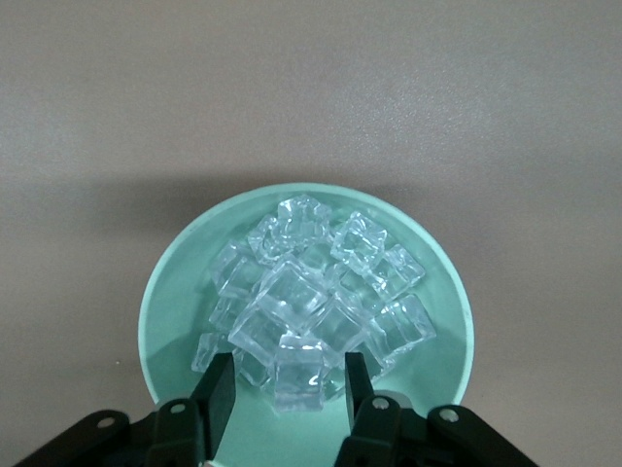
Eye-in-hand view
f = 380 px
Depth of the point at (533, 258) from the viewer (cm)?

19.4 centimeters or so.

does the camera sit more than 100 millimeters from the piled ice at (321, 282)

Yes

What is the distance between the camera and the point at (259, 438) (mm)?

That's 178 millimeters.

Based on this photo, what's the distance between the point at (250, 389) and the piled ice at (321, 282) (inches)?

Looks like 2.6 inches.

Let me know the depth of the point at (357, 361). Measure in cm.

Close to 14.4 centimeters.

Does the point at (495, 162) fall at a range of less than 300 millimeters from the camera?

Yes

